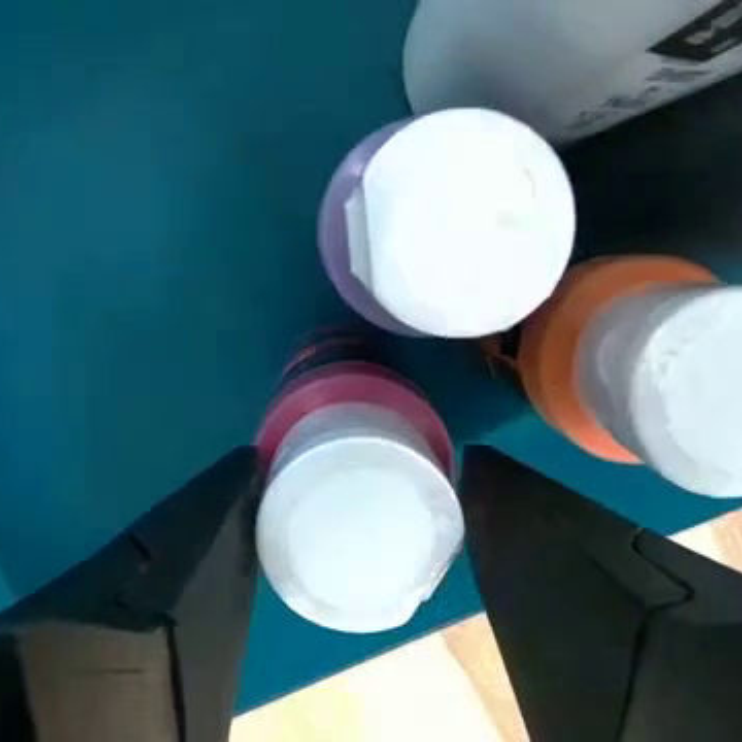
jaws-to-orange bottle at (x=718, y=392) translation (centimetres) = right by 3.7, up by 2.5, back by 2.3
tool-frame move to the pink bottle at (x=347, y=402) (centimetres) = left by 0.5, up by 1.5, back by 0.3
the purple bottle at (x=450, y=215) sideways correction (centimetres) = right by 0.6
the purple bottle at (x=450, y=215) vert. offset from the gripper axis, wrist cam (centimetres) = up by 4.5
